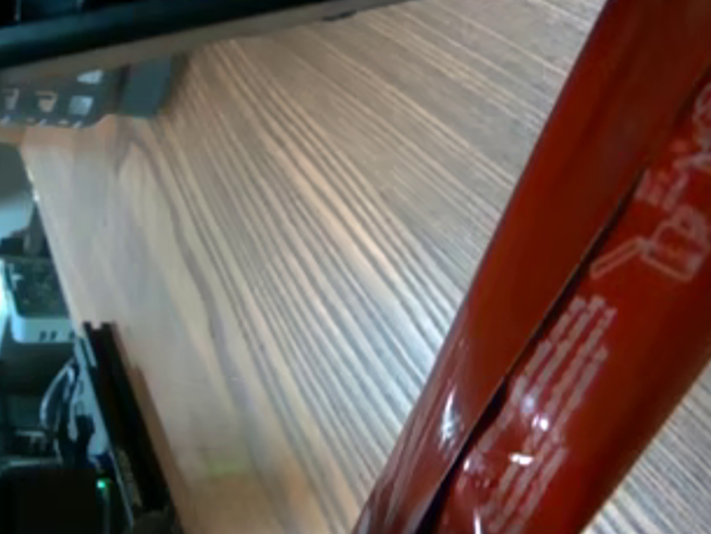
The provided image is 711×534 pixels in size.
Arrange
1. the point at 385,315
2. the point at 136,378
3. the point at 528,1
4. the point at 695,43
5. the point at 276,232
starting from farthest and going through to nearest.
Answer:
the point at 136,378 → the point at 276,232 → the point at 385,315 → the point at 528,1 → the point at 695,43

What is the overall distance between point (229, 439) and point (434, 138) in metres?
0.192

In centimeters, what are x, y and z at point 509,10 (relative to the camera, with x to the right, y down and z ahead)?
(4.9, -8.3, 24.7)

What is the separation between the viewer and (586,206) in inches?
2.69

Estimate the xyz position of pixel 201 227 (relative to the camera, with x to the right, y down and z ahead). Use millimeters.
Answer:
(-87, -22, 423)

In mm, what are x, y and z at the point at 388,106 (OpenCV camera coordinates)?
(12, -62, 294)

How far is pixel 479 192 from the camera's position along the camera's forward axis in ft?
0.825

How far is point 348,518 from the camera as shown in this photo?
0.959ft

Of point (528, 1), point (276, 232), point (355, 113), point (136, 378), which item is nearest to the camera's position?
point (528, 1)

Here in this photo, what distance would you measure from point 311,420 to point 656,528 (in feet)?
0.519

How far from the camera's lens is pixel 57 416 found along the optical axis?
513mm

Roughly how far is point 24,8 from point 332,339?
26.4 cm

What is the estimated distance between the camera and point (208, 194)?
421 mm

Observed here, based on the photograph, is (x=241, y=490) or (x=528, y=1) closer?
(x=528, y=1)

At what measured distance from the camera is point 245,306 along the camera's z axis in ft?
1.228

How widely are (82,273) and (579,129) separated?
583mm

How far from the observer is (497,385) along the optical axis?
0.071 metres

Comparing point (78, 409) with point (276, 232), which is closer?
point (276, 232)

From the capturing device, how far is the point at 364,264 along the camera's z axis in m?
0.298

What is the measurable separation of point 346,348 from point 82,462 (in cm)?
22.6

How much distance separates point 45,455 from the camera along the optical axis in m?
0.493

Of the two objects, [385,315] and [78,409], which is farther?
[78,409]
